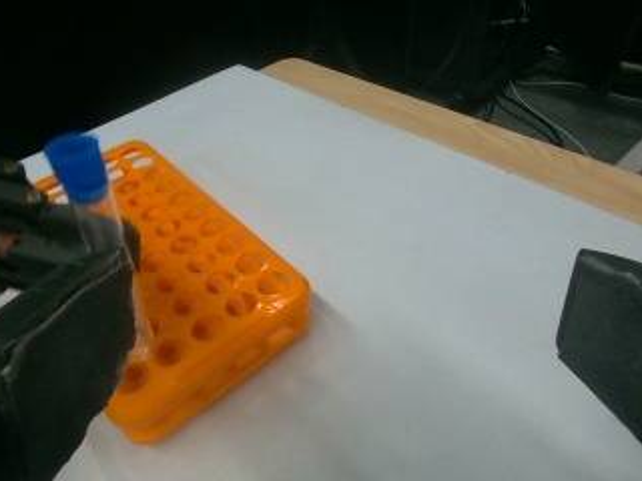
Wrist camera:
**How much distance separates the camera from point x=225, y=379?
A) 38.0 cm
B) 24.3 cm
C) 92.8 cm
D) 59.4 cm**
B)

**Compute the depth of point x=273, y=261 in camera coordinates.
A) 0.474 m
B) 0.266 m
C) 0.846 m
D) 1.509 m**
B)

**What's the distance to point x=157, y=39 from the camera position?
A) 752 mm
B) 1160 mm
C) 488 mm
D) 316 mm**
B)

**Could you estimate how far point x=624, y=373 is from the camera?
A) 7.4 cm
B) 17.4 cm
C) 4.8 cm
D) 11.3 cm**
A)

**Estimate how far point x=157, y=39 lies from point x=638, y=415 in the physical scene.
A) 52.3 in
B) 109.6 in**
A)

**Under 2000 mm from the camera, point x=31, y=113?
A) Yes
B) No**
A)

